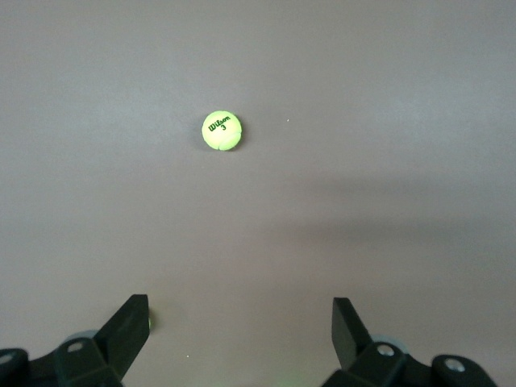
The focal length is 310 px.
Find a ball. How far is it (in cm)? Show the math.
Location: (221, 126)
Endpoints: (201, 130), (241, 130)
Apparent size = 241 - 201 = 40 px
Actual size ≈ 6.8 cm
Distance = focal length × actual size / apparent size = 310 × 6.8 / 40 = 52.7 cm
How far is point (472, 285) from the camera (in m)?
0.644
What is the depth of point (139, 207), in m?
0.610
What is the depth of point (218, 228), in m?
0.619
